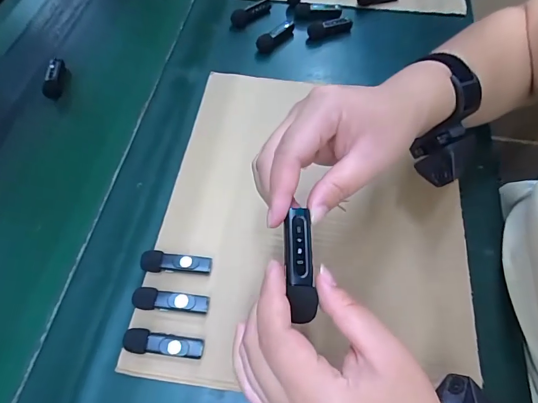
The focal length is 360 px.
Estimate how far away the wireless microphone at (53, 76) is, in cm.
46.6
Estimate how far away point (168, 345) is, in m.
0.287
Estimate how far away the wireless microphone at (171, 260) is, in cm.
33.0
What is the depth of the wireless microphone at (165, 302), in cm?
31.3
